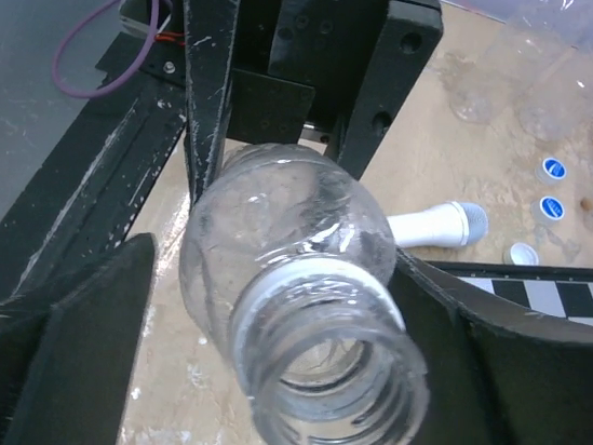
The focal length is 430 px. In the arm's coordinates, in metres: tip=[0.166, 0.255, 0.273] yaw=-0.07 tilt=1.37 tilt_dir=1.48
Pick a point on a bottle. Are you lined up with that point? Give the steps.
Bottle: pixel (549, 24)
Where the gripper would land if lowered vertically: (255, 243)
Gap right in the image ≈ 0.309 m
Gap up in the image ≈ 0.295 m
Image right, in the arm's axes = (cos(yaw), sin(yaw)) = (cos(-0.07), sin(-0.07)) = (0.998, -0.070)
Image up, in the arm's axes = (-sin(yaw), cos(yaw)) = (0.070, 0.998)
Move = gap right · image right + gap up · image up = 0.309 · (0.998, -0.070) + 0.295 · (0.070, 0.998) = (0.329, 0.273) m
Goal = tip + move = (0.166, 0.255) + (0.329, 0.273) = (0.495, 0.528) m
Length of the move = √(0.329² + 0.273²) = 0.428 m
Lined up (within 0.02 m)? 0.428 ≥ 0.02, so no
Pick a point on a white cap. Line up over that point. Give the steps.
White cap: pixel (521, 255)
Where the gripper would land if lowered vertically: (255, 243)
Gap right in the image ≈ 0.313 m
Gap up in the image ≈ 0.099 m (measured parallel to the ground, though from here the point appears below the landing spot)
Image right, in the arm's axes = (cos(yaw), sin(yaw)) = (cos(-0.07), sin(-0.07)) = (0.998, -0.070)
Image up, in the arm's axes = (-sin(yaw), cos(yaw)) = (0.070, 0.998)
Move = gap right · image right + gap up · image up = 0.313 · (0.998, -0.070) + 0.099 · (0.070, 0.998) = (0.319, 0.077) m
Goal = tip + move = (0.166, 0.255) + (0.319, 0.077) = (0.485, 0.332) m
Length of the move = √(0.319² + 0.077²) = 0.328 m
Lined up before the move (within 0.02 m)? 0.328 ≥ 0.02, so no
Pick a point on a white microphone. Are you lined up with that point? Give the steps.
White microphone: pixel (453, 224)
Where the gripper would land if lowered vertically: (255, 243)
Gap right in the image ≈ 0.221 m
Gap up in the image ≈ 0.116 m
Image right, in the arm's axes = (cos(yaw), sin(yaw)) = (cos(-0.07), sin(-0.07)) = (0.998, -0.070)
Image up, in the arm's axes = (-sin(yaw), cos(yaw)) = (0.070, 0.998)
Move = gap right · image right + gap up · image up = 0.221 · (0.998, -0.070) + 0.116 · (0.070, 0.998) = (0.229, 0.100) m
Goal = tip + move = (0.166, 0.255) + (0.229, 0.100) = (0.395, 0.355) m
Length of the move = √(0.229² + 0.100²) = 0.250 m
Lined up (within 0.02 m)? 0.250 ≥ 0.02, so no
